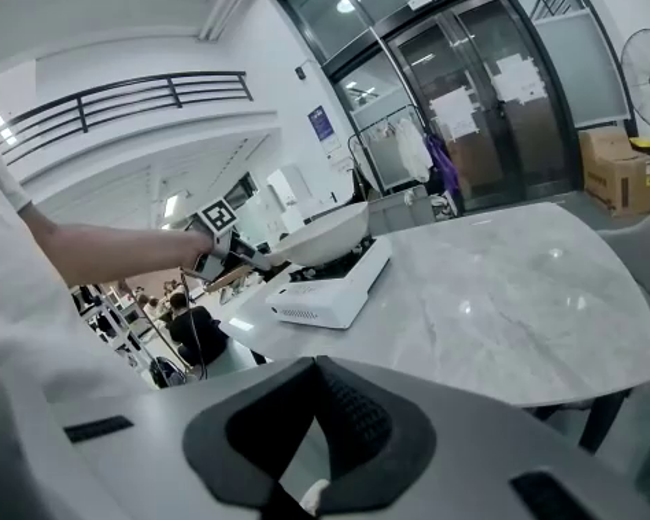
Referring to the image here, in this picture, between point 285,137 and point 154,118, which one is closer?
point 154,118

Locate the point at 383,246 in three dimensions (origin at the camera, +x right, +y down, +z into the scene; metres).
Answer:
(0.172, -0.040, 0.600)

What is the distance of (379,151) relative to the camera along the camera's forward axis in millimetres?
2783

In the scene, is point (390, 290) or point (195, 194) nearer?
point (390, 290)

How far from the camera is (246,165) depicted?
13.489 ft

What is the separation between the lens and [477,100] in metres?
1.749

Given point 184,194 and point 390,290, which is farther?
point 184,194

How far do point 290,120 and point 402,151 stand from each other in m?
1.876

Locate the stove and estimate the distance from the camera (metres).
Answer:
(331, 290), 0.444 metres

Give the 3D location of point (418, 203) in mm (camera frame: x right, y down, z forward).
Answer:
(1050, -623, 2174)

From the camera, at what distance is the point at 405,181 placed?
2814mm

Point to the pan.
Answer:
(322,231)

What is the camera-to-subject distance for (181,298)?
1.920m

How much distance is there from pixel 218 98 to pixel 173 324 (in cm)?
335.1

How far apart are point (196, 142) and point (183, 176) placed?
1621mm

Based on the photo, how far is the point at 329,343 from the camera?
0.414 metres

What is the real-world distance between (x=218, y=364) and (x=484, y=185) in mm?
3773

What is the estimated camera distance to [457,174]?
7.035 feet

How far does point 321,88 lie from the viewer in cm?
242.7
